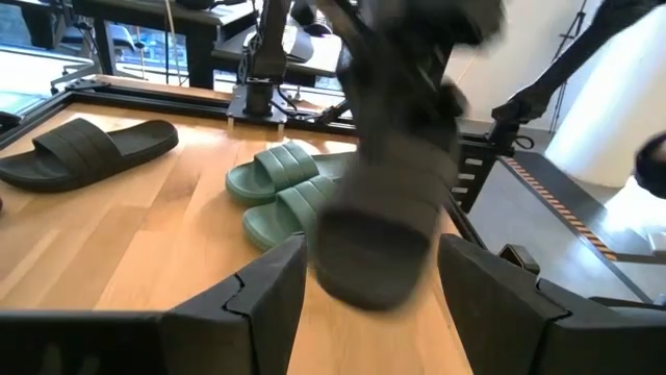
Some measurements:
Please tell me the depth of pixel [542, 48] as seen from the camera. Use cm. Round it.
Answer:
290
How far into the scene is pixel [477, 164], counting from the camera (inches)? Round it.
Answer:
34
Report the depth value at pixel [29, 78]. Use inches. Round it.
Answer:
98
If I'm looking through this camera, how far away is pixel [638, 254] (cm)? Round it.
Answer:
202
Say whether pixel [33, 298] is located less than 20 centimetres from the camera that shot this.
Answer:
Nope.
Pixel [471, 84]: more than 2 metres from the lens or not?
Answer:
Yep.
